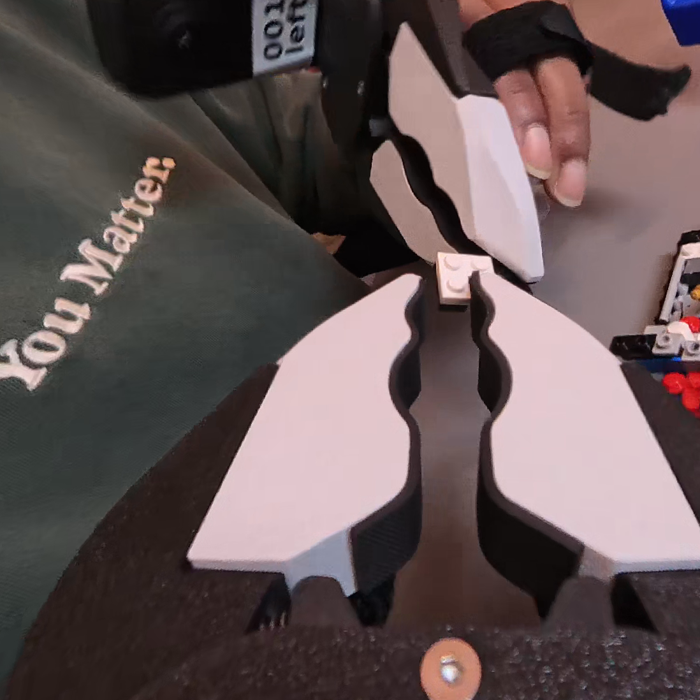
Need the camera-distance difference: the surface at x=339, y=130 minus the surface at x=363, y=430. [cm] Format: JSON
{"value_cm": 13.5}
Need the camera-distance difference: the surface at x=448, y=0 minus the surface at x=259, y=526. [cm] Format: JSON
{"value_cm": 7.2}
Need the camera-distance difference: the surface at x=300, y=171 minus the surface at x=588, y=282. [cm] Format: JSON
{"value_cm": 18.5}
Judge whether the surface at x=373, y=602 lies more than 10cm away from the camera. Format: JSON
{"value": true}
How distant is the surface at x=588, y=282 from the surface at x=448, y=0 (cm)? Format: JSON
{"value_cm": 13.9}
How distant is the surface at x=259, y=526 from the surface at x=363, y=430 (cm)? Format: JSON
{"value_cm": 2.0}
